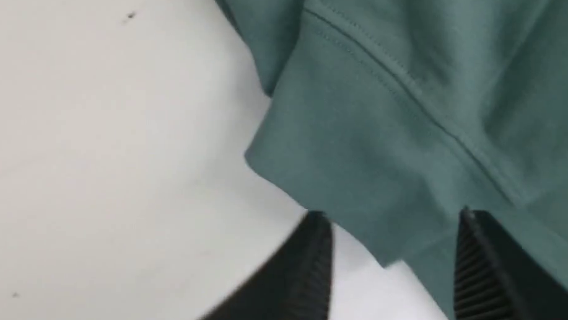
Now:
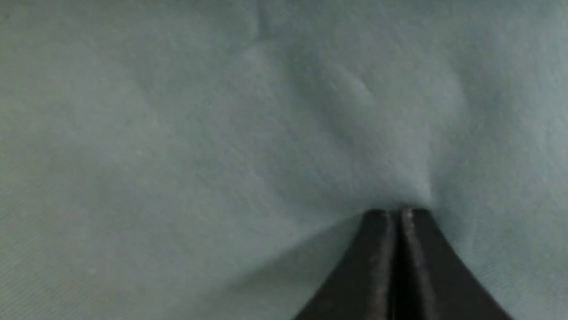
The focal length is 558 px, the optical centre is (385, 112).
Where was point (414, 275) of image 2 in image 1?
on the gripper
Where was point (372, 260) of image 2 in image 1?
on the gripper
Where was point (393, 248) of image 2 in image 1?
on the gripper
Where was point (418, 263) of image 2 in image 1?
on the gripper
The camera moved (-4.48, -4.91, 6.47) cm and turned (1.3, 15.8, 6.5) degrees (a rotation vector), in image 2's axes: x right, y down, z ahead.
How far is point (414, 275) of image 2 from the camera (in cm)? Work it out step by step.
Match in image 1: it moves with the camera, so can't triangulate
Estimated depth ≈ 9.0 cm
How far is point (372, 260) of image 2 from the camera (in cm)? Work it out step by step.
Match in image 1: it moves with the camera, so can't triangulate
Estimated depth ≈ 9.2 cm
